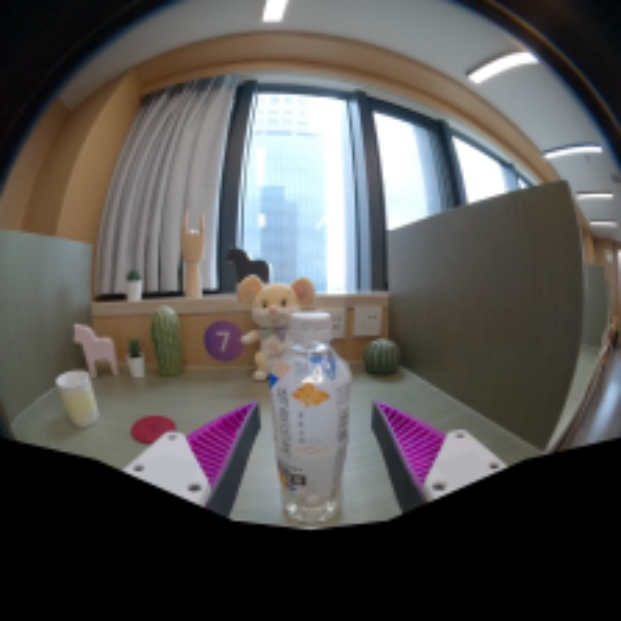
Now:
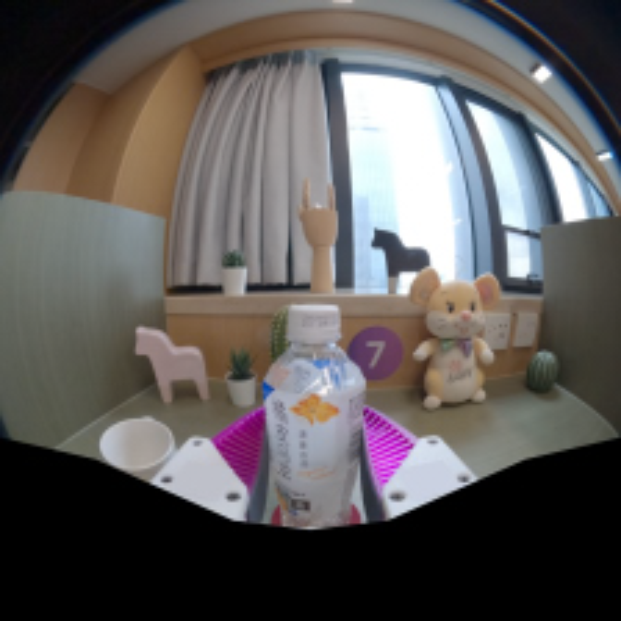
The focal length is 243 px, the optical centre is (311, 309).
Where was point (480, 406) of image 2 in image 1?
hidden
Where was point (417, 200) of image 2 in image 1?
[301, 214]
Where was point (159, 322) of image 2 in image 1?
[88, 321]
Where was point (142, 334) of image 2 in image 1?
[77, 328]
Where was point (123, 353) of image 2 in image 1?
[65, 341]
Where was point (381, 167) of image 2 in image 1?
[271, 185]
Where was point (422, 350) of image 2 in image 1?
[248, 336]
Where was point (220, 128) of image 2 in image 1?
[139, 158]
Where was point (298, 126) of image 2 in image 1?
[198, 155]
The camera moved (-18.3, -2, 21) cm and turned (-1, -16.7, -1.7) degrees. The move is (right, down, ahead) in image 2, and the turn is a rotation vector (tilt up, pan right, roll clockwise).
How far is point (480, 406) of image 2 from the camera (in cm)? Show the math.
Same point in image 1: hidden, so can't triangulate
Depth ≈ 35.4 cm
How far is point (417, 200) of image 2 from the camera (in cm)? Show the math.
Same point in image 1: (301, 214)
Lens distortion: too large to triangulate
Depth ≈ 100.6 cm
